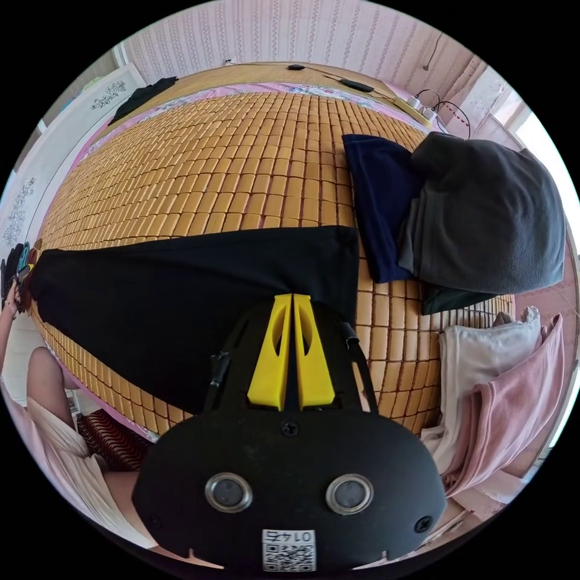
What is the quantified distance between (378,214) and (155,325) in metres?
0.300

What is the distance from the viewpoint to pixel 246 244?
7.36 inches

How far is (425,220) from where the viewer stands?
15.4 centimetres

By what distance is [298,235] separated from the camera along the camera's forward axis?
0.628 ft

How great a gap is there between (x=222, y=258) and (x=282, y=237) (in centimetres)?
7.3

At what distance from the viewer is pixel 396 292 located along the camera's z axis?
0.190 m

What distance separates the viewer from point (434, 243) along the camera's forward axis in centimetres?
14.9

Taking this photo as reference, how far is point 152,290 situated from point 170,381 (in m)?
0.114

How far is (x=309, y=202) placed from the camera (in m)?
0.205

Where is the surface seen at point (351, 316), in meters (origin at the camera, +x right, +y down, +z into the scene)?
(0.069, 0.022, 0.184)

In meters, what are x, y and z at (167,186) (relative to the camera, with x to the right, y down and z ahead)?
(-0.207, -0.183, 0.206)

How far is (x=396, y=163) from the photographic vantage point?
0.170 meters

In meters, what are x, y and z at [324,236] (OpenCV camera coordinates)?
(0.040, -0.071, 0.192)

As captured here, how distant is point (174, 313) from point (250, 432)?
17.8cm

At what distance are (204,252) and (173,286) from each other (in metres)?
0.055

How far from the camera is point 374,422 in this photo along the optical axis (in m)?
0.043

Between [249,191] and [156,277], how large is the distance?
0.167 meters

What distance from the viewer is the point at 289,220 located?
19.9 cm
